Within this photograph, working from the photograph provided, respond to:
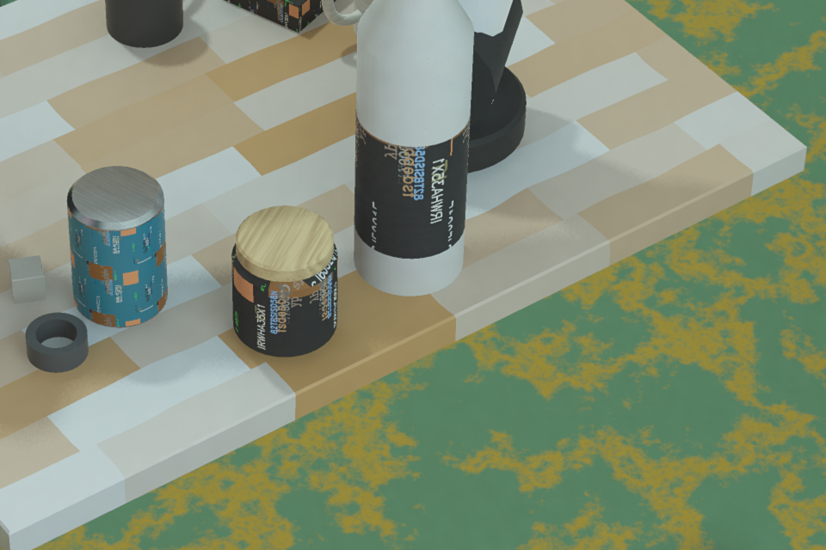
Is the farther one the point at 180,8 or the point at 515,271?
the point at 180,8

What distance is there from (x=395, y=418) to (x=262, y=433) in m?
1.211

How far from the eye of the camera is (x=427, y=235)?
2441 millimetres

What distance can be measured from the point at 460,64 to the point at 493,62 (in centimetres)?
18.1

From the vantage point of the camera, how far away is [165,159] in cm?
259.7

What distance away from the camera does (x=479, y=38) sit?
2.516 metres

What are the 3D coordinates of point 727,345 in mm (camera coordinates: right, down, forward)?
(372, 84, 3710)

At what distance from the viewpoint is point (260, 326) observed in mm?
2403

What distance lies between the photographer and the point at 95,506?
232.8 cm

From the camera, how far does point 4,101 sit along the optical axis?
2.647 metres

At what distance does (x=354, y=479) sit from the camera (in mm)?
3534

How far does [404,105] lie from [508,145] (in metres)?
0.262

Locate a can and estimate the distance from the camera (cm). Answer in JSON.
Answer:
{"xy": [118, 246], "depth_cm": 238.4}

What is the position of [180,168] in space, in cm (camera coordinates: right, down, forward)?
(-19.2, -8.8, 258.9)

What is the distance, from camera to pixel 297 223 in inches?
94.48

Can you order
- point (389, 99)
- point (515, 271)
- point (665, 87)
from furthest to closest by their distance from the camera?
point (665, 87) > point (515, 271) > point (389, 99)

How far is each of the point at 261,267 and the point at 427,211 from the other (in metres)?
0.145

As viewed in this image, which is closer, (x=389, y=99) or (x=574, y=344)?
(x=389, y=99)
